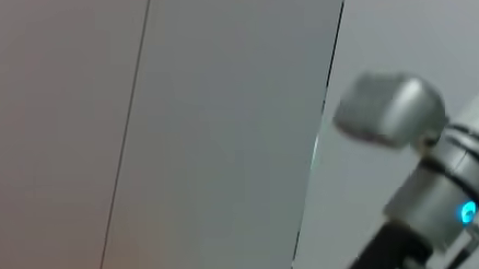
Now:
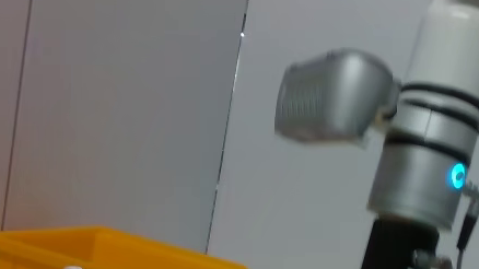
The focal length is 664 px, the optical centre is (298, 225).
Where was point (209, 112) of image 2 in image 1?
[287, 196]
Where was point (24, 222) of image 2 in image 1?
out of view
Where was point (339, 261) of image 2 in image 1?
out of view
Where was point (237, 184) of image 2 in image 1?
[312, 265]
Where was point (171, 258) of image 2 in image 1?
out of view
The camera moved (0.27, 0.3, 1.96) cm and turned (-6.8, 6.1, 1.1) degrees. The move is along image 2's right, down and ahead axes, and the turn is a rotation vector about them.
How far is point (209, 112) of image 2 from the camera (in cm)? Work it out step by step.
Match in image 1: (287, 196)
Lens distortion: small
Corrected for the turn = (287, 196) rotated by (6.8, -6.1, -1.1) degrees = (214, 117)
Shift in x = 214 − 209 = 5 px, too small to triangulate
Estimated depth ≈ 91.6 cm
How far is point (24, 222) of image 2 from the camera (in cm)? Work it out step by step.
Match in image 1: out of view, so can't triangulate
Estimated depth ≈ 63.8 cm
